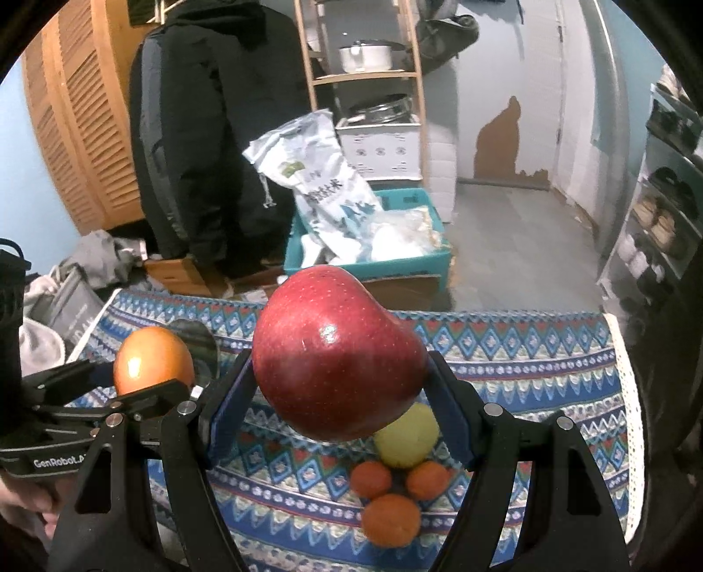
farther from camera (pixel 516,224 vs pixel 313,96): pixel 516,224
Distance (pixel 556,187, pixel 411,488) (centimeters): 187.6
range to pixel 556,187 (centimeters): 125.0
farther target (pixel 346,61, pixel 411,488): pixel 346,61
camera depth of pixel 306,64 (centimeters): 54.5
lens-to-pixel 508,126 distance (centimeters): 113.6
